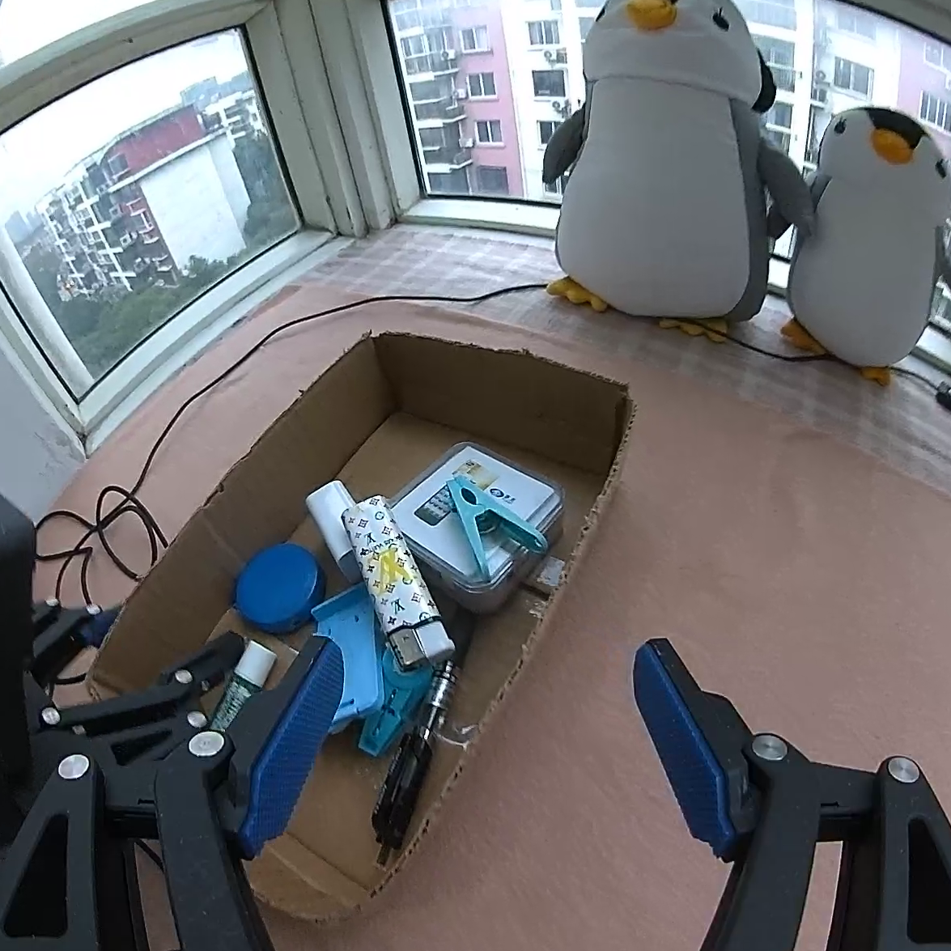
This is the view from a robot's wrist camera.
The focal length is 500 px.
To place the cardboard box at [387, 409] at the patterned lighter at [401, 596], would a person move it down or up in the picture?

down

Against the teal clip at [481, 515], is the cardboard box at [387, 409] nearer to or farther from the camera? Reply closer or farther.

farther

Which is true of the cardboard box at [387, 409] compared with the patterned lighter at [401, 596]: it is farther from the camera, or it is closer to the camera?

farther

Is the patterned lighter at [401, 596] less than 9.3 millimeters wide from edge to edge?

no

